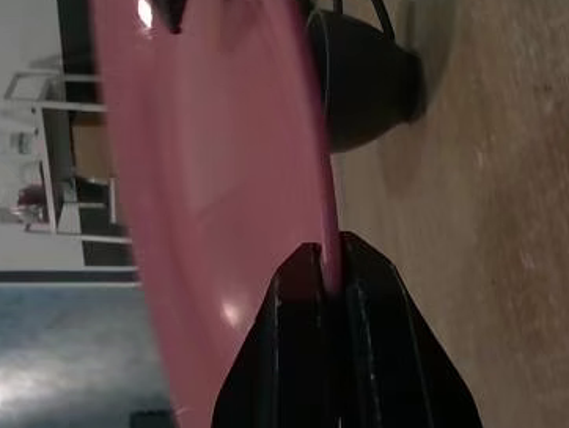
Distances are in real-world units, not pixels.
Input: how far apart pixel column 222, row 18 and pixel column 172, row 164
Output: 7.3cm
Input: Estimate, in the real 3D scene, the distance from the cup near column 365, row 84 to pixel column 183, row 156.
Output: 15.6cm
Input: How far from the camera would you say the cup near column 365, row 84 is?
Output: 34.2cm
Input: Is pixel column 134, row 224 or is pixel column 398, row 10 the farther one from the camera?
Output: pixel column 398, row 10
